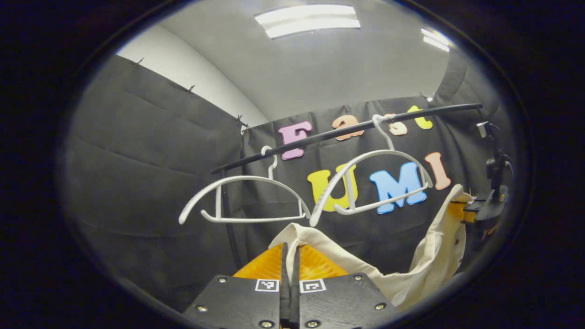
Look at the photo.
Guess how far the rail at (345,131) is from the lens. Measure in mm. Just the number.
306
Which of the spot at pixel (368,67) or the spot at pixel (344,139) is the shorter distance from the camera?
spot at pixel (344,139)
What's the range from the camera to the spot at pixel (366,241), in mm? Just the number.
695
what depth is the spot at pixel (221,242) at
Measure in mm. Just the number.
722
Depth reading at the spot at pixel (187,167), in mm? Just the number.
712
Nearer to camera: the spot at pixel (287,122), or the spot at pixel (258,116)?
spot at pixel (287,122)
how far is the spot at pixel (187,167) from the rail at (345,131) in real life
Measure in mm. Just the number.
831
